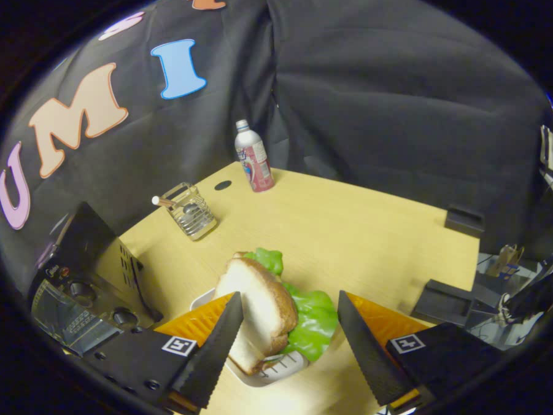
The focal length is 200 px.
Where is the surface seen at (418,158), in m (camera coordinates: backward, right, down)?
(-0.578, 0.507, -0.216)

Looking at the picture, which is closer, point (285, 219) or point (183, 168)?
point (285, 219)

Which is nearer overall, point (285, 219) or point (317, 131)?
point (285, 219)

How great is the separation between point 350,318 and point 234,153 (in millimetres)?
728

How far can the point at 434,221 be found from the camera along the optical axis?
27.9cm

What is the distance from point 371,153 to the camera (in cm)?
70.7

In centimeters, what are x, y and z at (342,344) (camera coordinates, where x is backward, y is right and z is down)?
(-15.8, 6.7, 16.9)

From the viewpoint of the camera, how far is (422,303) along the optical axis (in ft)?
0.514

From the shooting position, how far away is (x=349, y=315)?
0.107 m

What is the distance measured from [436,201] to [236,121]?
33.71 inches

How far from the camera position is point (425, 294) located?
0.166 metres

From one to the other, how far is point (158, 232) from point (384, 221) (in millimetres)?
497

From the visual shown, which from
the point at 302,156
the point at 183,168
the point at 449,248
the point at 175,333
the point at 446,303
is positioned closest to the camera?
the point at 175,333

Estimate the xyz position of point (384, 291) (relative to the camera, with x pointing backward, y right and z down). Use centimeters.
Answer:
(-20.3, 13.3, 12.0)

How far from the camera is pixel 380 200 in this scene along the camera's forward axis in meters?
0.364

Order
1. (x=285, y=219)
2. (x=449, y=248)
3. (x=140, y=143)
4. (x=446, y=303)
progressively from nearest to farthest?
(x=446, y=303), (x=449, y=248), (x=285, y=219), (x=140, y=143)

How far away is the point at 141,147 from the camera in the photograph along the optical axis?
0.492m

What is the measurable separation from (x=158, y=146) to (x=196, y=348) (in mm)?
646

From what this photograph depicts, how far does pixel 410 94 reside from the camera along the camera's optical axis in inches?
17.63

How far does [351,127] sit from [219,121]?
494mm

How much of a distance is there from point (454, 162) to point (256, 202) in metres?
0.677

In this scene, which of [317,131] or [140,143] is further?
[317,131]

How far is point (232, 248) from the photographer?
0.323 m
